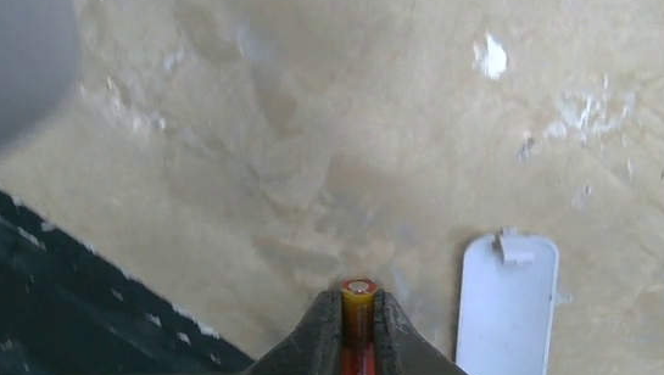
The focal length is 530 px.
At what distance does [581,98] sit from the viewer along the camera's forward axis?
0.137 m

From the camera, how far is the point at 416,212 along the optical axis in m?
0.145

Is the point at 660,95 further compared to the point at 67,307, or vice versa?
the point at 67,307

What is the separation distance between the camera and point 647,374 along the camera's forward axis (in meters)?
0.154

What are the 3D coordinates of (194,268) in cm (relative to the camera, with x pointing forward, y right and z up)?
(15.1, -3.9, -2.3)

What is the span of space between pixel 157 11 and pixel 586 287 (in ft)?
0.455

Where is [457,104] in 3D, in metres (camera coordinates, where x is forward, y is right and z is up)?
(0.138, 0.033, 0.022)

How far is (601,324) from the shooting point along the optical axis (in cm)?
15.1

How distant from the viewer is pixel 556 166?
141mm

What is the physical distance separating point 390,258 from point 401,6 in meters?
0.067

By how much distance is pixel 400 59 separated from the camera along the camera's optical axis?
0.446 feet

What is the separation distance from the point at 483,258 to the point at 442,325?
24 millimetres

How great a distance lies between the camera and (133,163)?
14.4 cm

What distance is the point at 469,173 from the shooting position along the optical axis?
0.467 ft

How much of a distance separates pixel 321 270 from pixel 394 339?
2.03 inches
